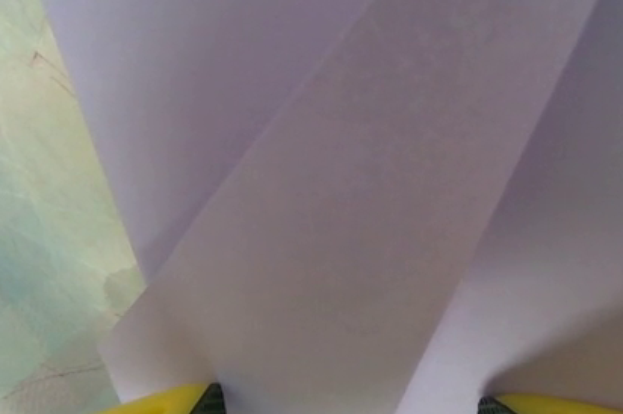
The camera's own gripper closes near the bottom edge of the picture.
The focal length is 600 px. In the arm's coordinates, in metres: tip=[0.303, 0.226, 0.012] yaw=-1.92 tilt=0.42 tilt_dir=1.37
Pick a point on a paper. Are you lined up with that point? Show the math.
Paper: at (315, 95)
Going straight down, the gripper lands at: (364, 408)
Offset right in the image ≈ -0.006 m
Offset up in the image ≈ 0.052 m
Image right, in the arm's axes = (cos(yaw), sin(yaw)) = (cos(-1.92), sin(-1.92)) = (-0.342, -0.940)
Image up, in the arm's axes = (-sin(yaw), cos(yaw)) = (0.940, -0.342)
Move = offset right × image right + offset up × image up = -0.006 × (-0.342, -0.940) + 0.052 × (0.940, -0.342) = (0.051, -0.012) m
New position = tip + move = (0.303, 0.226) + (0.051, -0.012) = (0.354, 0.214) m
Length of the move = √(0.051² + (-0.012)²) = 0.052 m
Lined up (within 0.02 m)? 0.052 ≥ 0.02, so no
